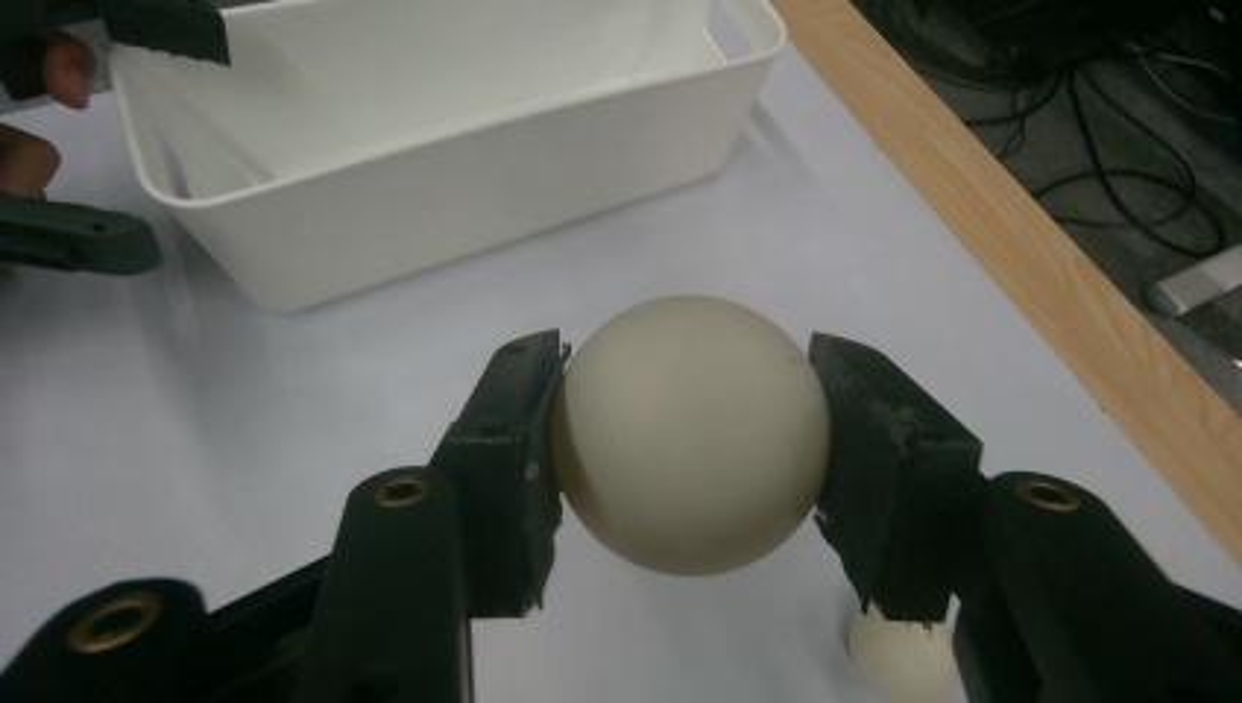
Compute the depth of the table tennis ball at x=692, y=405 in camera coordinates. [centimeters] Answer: approximately 8.3 cm
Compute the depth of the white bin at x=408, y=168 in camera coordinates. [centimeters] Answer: approximately 25.2 cm
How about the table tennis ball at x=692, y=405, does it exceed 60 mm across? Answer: no
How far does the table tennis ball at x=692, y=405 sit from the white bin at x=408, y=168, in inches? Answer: approximately 8.2 in
